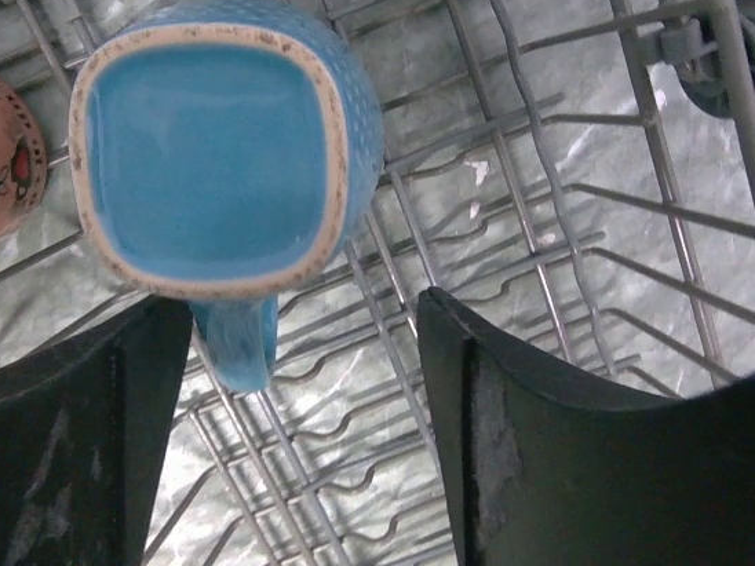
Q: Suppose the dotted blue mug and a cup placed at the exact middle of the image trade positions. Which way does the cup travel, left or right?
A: left
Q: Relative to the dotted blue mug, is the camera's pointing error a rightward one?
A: yes
